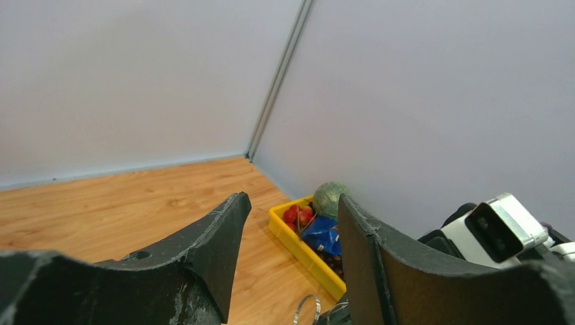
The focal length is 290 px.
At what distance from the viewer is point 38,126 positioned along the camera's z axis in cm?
60.6

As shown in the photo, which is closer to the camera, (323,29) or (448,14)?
(448,14)

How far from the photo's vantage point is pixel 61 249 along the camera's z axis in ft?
1.796

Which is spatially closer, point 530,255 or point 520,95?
point 530,255

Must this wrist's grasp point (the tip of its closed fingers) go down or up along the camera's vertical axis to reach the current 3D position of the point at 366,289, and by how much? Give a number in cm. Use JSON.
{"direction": "down", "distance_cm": 2.2}

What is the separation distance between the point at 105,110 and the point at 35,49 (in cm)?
17.4

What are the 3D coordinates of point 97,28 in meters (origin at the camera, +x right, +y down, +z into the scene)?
(-0.391, -0.276, 0.582)

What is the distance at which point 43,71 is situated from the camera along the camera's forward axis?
56.1 cm

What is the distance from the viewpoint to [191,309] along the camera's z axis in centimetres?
7.1

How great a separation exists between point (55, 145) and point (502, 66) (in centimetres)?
101.1

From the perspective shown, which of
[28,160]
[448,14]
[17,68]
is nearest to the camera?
[17,68]

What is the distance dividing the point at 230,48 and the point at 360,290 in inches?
33.25

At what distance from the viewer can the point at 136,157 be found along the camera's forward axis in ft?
2.673

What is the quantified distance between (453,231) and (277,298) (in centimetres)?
49.3

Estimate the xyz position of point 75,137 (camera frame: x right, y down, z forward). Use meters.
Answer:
(-0.502, -0.065, 0.671)

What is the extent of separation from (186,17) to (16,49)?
329 millimetres

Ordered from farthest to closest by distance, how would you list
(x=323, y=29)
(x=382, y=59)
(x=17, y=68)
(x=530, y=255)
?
1. (x=323, y=29)
2. (x=382, y=59)
3. (x=17, y=68)
4. (x=530, y=255)

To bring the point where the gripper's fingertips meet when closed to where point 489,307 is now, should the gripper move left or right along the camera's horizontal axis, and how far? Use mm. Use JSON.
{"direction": "right", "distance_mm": 29}

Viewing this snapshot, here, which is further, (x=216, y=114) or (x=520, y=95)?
(x=216, y=114)

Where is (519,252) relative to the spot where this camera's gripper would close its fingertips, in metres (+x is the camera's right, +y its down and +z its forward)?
(0.161, 0.045, 0.055)

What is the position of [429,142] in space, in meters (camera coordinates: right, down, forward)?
(0.355, -0.059, 0.758)

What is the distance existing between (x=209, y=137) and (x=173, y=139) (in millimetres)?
130

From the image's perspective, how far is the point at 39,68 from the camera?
554 mm

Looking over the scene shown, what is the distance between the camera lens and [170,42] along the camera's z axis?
700 mm

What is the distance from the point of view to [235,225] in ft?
0.400

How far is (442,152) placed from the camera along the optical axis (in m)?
0.741

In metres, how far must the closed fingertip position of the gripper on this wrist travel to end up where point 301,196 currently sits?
0.896
